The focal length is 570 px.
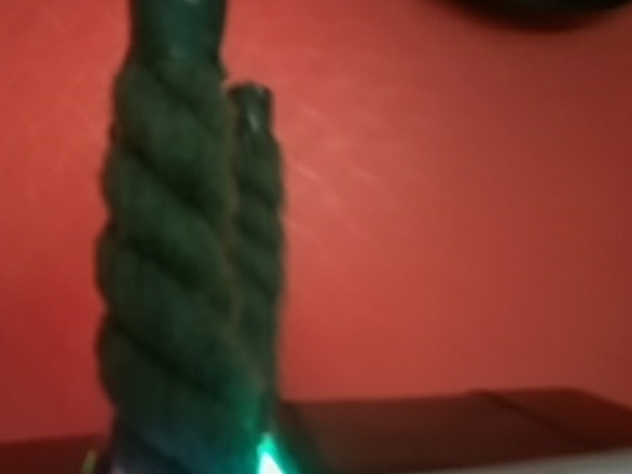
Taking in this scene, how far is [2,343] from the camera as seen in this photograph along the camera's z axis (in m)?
0.094

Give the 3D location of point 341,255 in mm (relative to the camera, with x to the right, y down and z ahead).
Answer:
(5, 4, 115)

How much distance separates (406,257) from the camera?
0.120 metres

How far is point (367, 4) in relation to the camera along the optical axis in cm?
11.5

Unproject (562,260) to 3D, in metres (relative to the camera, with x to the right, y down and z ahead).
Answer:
(0.053, 0.005, 0.132)

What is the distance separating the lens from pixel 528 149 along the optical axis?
0.128 metres

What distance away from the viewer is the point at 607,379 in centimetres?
13.7

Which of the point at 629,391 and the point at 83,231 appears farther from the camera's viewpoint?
the point at 629,391

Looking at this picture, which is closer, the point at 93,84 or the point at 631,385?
the point at 93,84

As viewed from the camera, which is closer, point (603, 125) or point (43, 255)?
point (43, 255)

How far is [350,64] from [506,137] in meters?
0.037

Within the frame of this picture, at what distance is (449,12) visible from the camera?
12.1 cm

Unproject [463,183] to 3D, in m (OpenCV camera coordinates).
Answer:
(0.030, -0.011, 0.123)

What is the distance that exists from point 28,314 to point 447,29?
9.9 cm

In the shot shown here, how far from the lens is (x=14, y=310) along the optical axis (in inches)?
3.74

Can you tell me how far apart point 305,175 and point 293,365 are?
0.123 ft

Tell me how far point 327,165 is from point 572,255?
0.194ft

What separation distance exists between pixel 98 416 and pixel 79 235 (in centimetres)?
3.5

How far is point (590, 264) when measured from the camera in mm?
134

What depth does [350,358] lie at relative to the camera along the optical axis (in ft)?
0.382

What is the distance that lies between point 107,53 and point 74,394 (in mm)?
64
